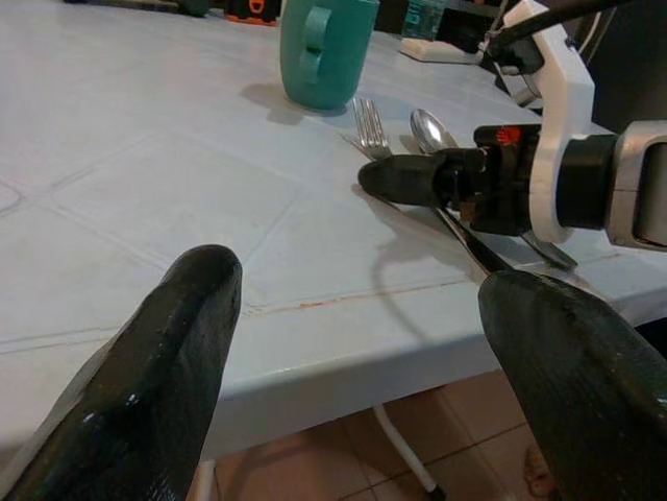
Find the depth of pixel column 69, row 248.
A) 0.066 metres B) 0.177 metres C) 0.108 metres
B) 0.177 metres
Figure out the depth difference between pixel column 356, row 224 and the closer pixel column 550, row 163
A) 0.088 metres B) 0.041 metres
B) 0.041 metres
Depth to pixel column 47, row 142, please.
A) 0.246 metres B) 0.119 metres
A) 0.246 metres
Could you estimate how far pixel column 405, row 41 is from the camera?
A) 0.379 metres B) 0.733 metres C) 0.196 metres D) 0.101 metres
B) 0.733 metres
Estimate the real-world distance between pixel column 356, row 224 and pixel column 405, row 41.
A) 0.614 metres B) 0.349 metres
A) 0.614 metres
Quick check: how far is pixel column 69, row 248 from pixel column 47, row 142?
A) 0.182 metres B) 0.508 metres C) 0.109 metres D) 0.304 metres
C) 0.109 metres
